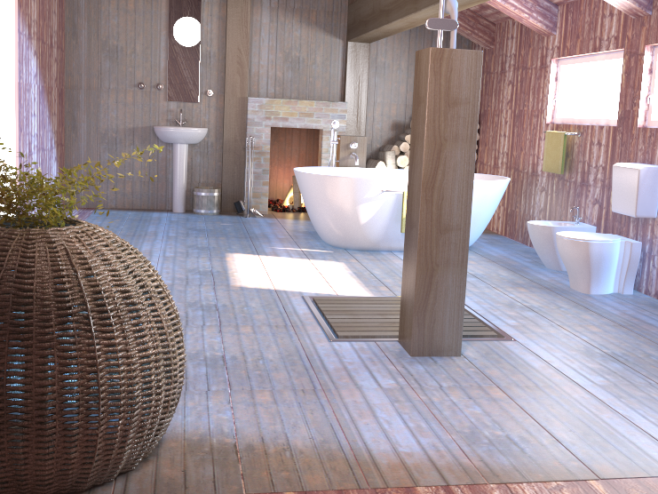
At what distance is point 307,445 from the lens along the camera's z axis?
277 cm

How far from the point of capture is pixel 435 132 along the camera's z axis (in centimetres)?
368

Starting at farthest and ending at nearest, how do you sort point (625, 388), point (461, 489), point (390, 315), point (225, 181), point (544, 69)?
point (225, 181), point (544, 69), point (390, 315), point (625, 388), point (461, 489)

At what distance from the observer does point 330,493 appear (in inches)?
96.0

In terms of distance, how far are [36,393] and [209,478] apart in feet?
2.04

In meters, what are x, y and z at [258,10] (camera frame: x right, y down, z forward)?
(-0.78, -2.64, 8.71)

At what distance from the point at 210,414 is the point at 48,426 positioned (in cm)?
89

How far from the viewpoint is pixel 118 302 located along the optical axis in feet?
7.72

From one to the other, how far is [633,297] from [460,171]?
7.80 ft

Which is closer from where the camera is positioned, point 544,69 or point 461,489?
point 461,489

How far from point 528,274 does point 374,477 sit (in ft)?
12.7

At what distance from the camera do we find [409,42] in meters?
9.07

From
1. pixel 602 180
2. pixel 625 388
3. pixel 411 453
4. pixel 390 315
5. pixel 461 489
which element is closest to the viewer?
pixel 461 489

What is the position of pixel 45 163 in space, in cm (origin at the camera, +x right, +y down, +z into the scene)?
(-273, -80, 757)

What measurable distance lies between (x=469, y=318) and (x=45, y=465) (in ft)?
9.48

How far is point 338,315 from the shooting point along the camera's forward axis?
453 centimetres

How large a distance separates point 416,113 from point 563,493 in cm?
196

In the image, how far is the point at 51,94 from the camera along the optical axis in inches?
306

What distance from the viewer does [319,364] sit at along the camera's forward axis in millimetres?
3663

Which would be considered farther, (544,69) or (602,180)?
(544,69)

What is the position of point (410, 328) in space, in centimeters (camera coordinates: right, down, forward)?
(40, 40, 386)

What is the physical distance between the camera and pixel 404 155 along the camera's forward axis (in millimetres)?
8776

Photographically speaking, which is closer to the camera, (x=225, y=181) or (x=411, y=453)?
(x=411, y=453)
